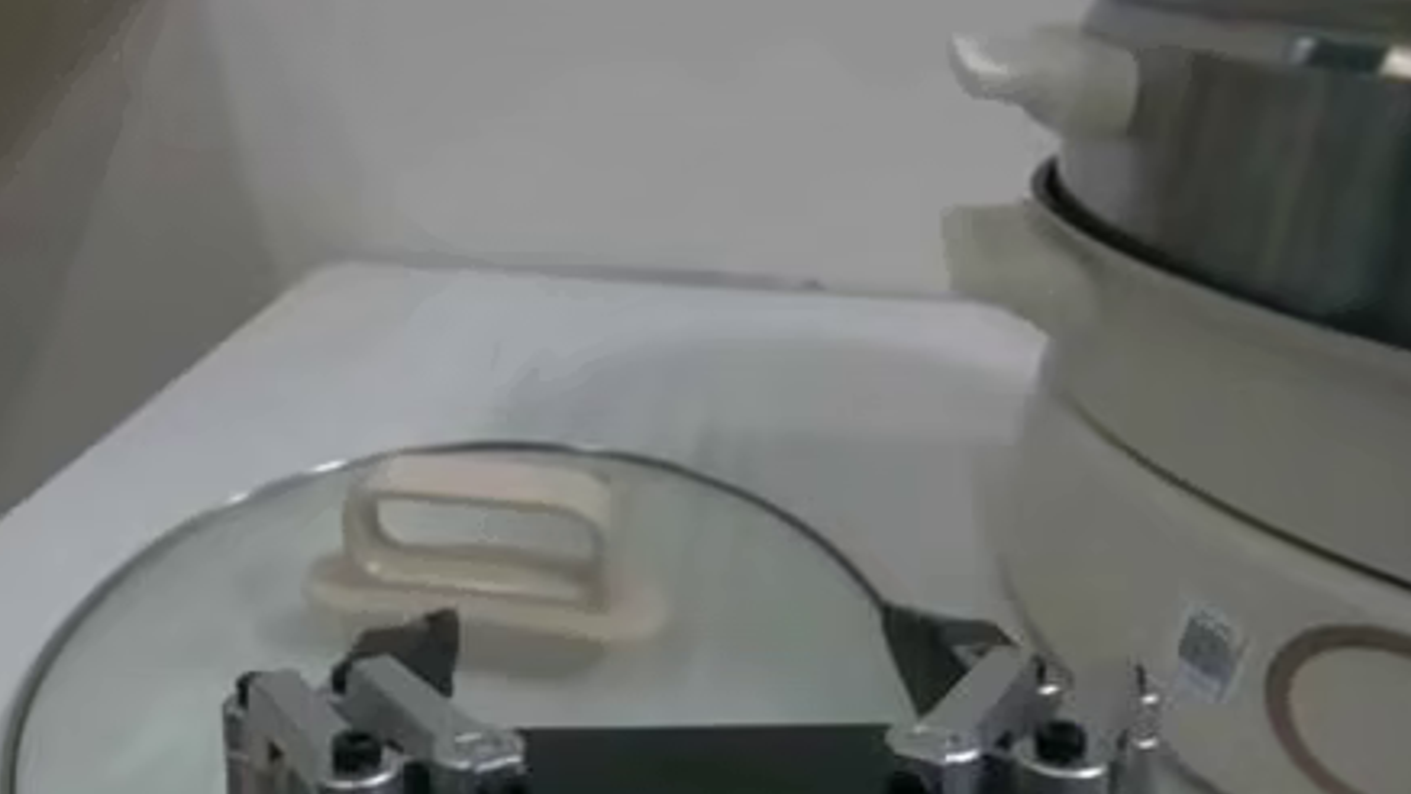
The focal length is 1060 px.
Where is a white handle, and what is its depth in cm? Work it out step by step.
Pixel: (1044, 69)
Endpoints: (960, 80), (1138, 80)
Size in pixels = 1138 − 960 = 178 px
Physical size ≈ 4.6 cm
Depth = focal length × physical size ÷ size in pixels = 1060 × 4.6 ÷ 178 = 27.4 cm
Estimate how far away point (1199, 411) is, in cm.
27.5
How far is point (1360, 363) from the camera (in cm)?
23.3
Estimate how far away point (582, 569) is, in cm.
32.8
